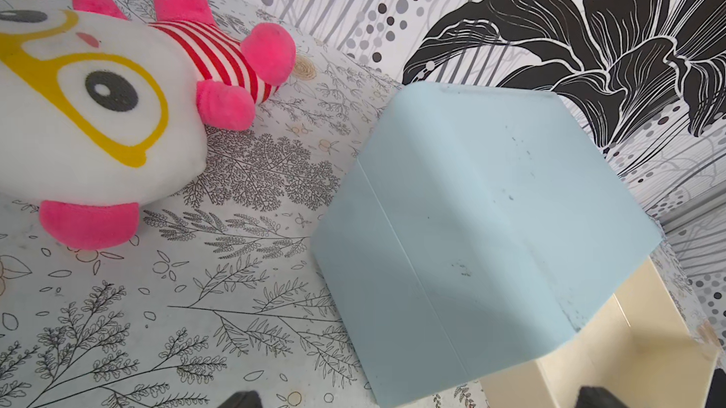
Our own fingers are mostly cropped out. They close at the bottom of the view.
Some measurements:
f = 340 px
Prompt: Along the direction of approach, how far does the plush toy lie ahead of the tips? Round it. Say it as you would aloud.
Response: eleven centimetres

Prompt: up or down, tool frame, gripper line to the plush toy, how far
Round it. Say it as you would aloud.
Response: six centimetres up

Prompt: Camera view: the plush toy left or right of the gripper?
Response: left

